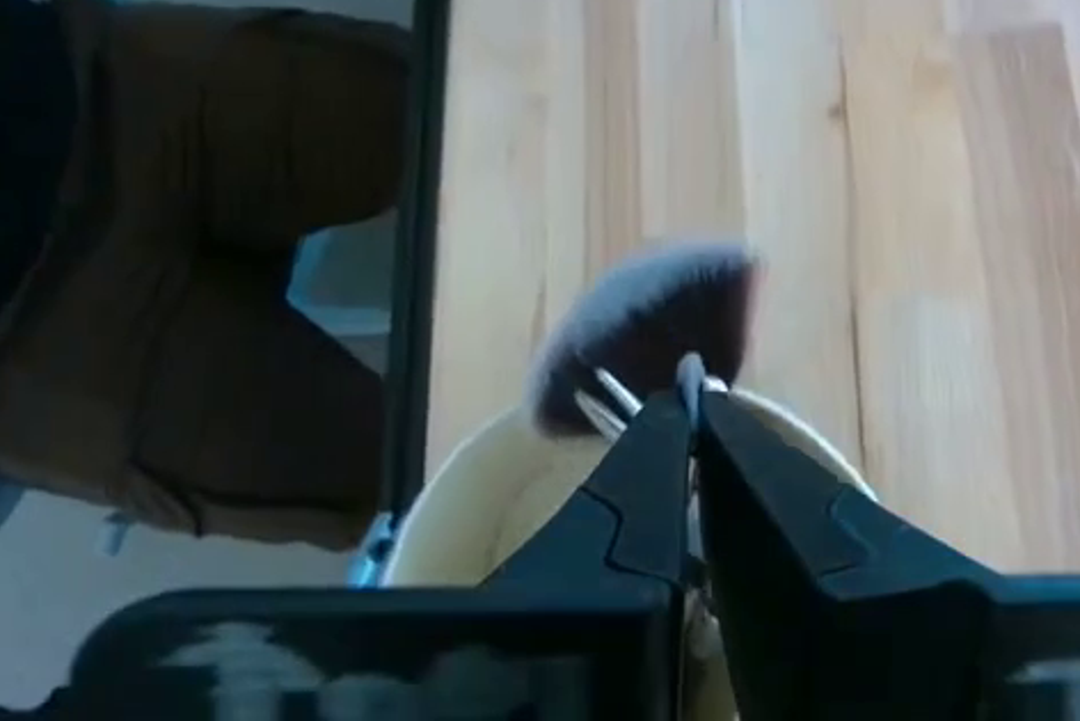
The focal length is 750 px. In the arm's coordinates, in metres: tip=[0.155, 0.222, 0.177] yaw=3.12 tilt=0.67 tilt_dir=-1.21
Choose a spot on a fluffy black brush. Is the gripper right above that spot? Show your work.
Fluffy black brush: at (648, 321)
Where the gripper would land: (798, 470)
Gap right in the image ≈ -0.026 m
Gap up in the image ≈ 0.033 m
Image right, in the arm's axes = (cos(yaw), sin(yaw)) = (cos(3.12), sin(3.12)) = (-1.000, 0.022)
Image up, in the arm's axes = (-sin(yaw), cos(yaw)) = (-0.022, -1.000)
Move = gap right × image right + gap up × image up = -0.026 × (-1.000, 0.022) + 0.033 × (-0.022, -1.000) = (0.025, -0.034) m
Goal = tip + move = (0.155, 0.222) + (0.025, -0.034) = (0.180, 0.188) m
Distance to move = √(0.025² + (-0.034)²) = 0.042 m
Lined up (within 0.02 m)? 0.042 ≥ 0.02, so no
